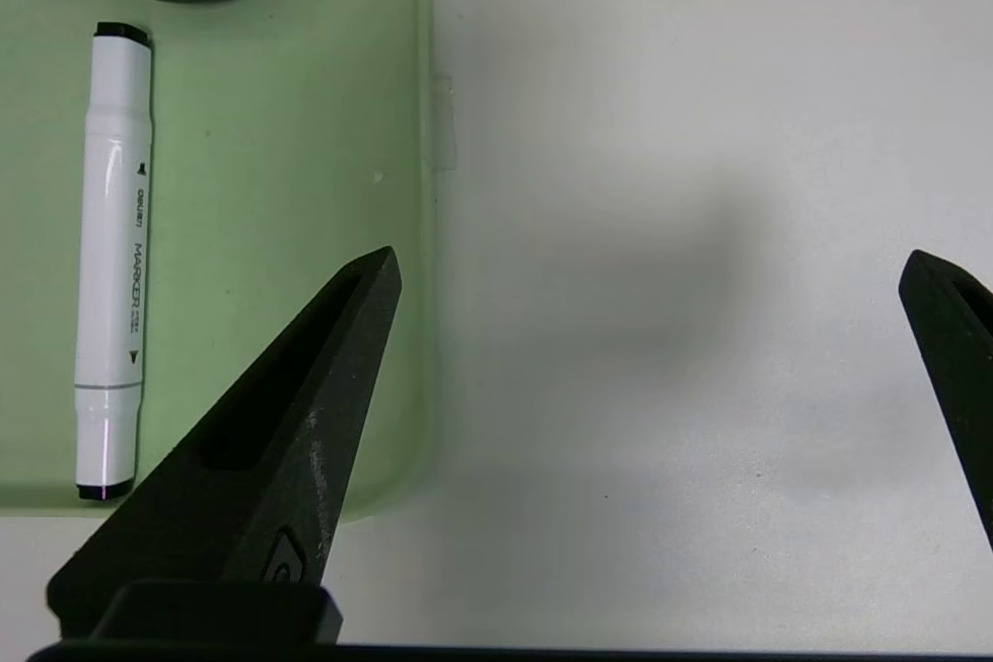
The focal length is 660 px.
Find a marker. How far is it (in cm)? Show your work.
Position in the image: (118, 258)
Edge pixels: (104, 500), (122, 23)
Apparent size = √((122 - 104)² + (500 - 23)²) = 477 px
Actual size ≈ 15.1 cm
Depth = focal length · actual size / apparent size = 660 · 15.1 / 477 = 20.9 cm
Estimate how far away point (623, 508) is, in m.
0.209
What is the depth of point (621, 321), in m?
0.210
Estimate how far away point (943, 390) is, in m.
0.111
